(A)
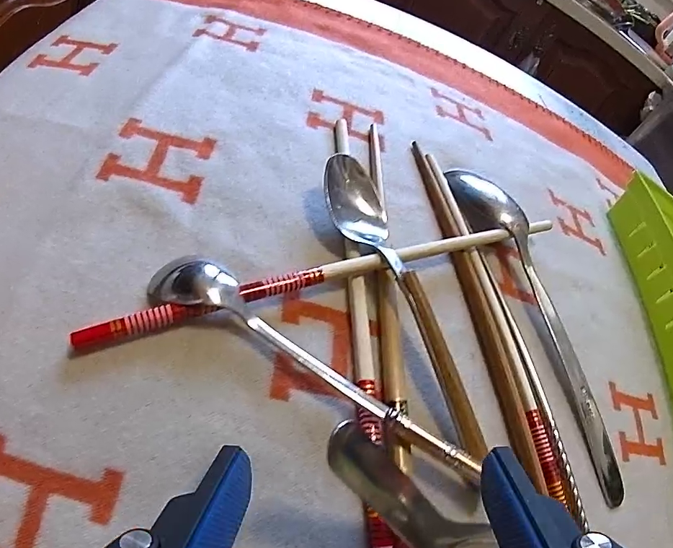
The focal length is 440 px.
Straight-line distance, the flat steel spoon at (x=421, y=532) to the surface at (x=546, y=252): 0.189 metres.
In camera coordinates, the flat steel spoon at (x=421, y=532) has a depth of 0.107 metres.
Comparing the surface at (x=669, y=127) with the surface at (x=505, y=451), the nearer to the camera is the surface at (x=505, y=451).
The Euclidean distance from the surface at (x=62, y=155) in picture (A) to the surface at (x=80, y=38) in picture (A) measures 0.124 metres.
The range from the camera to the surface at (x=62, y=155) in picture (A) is 0.163 metres.
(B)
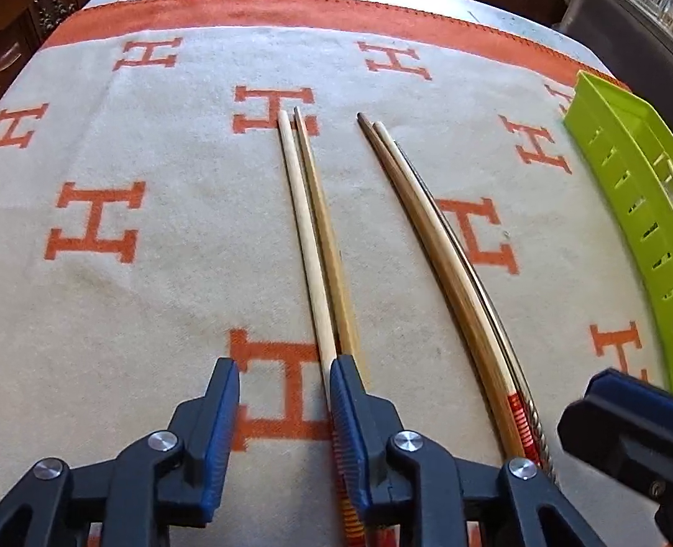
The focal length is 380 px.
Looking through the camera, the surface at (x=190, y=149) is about 0.172 metres away.
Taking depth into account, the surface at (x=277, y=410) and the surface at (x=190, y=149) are 0.130 metres apart.
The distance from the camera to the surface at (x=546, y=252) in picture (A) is 0.241 metres.
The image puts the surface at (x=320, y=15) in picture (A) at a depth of 0.336 metres.
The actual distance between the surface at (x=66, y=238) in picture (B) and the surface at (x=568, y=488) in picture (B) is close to 0.250 metres.
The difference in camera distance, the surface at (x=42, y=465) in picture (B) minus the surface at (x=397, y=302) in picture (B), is -0.095 metres.
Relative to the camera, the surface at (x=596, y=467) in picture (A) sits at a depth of 0.161 metres.
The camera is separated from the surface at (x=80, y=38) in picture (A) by 0.220 metres.
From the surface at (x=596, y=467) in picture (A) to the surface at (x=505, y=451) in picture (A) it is 0.102 metres.
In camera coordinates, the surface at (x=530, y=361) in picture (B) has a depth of 0.150 metres.
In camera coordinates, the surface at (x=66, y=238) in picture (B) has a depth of 0.138 metres.
